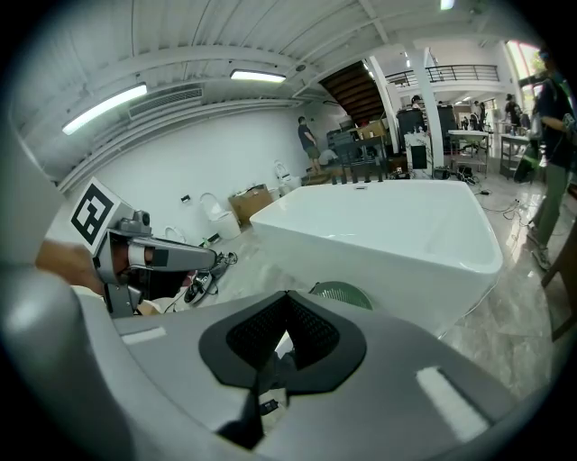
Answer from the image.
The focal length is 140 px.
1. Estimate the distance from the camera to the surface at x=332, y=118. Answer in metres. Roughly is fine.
4.7 metres
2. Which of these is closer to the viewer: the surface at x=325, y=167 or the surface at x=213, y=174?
the surface at x=213, y=174
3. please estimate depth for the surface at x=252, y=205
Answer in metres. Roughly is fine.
2.4 metres
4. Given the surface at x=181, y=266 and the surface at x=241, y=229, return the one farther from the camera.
the surface at x=241, y=229
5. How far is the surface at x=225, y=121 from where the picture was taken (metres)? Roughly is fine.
2.5 metres
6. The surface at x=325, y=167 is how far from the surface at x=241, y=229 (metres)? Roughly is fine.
3.0 metres
